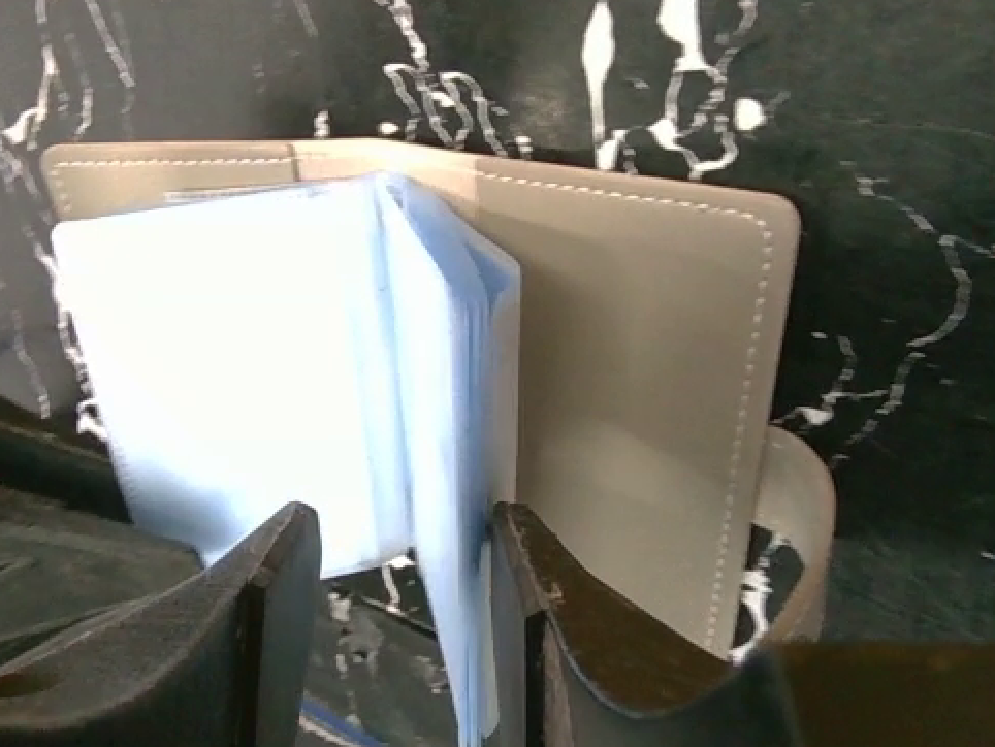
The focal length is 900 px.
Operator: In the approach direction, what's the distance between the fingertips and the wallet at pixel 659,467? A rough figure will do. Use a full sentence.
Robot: Measured along the approach axis, the fingertips are short of the wallet at pixel 659,467 by 0.02 m.
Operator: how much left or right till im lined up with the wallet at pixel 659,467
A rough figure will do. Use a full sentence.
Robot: The TCP must translate sideways to align with the wallet at pixel 659,467, by 0.05 m right.
